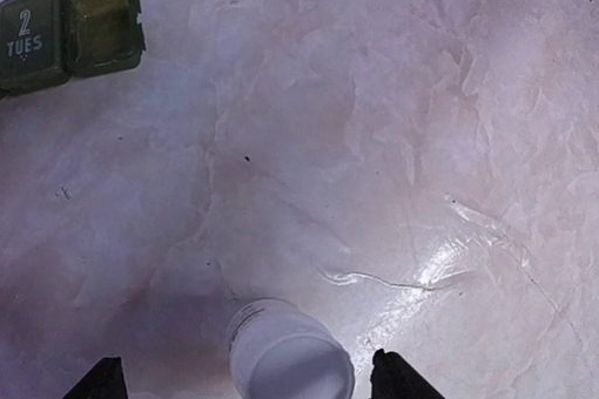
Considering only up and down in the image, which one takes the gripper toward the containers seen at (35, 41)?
up
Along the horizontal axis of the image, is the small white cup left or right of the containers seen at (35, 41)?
right
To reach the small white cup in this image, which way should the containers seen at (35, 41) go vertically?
down
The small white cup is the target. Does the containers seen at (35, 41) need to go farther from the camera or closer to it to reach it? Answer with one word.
closer
